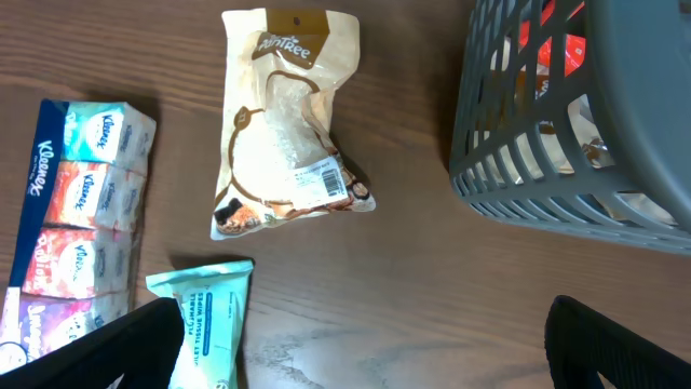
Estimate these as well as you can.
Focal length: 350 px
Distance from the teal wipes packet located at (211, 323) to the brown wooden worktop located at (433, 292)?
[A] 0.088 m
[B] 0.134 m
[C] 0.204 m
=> [C] 0.204 m
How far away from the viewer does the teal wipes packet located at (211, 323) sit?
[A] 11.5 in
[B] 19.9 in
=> [A] 11.5 in
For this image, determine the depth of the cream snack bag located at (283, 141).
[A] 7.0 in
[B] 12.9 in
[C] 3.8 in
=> [B] 12.9 in
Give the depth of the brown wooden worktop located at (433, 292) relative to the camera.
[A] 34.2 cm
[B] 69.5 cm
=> [A] 34.2 cm
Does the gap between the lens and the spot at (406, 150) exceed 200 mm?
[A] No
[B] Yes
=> [B] Yes
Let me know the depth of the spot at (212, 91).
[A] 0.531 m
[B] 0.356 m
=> [B] 0.356 m
